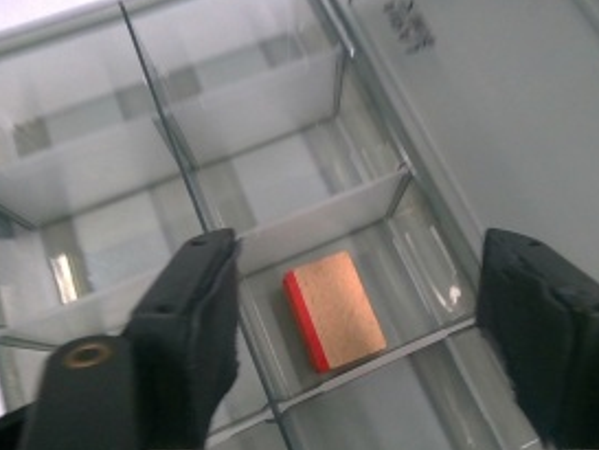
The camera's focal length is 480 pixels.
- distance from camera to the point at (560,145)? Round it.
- approximately 19 cm
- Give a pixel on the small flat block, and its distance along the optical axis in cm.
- (332,310), 16 cm
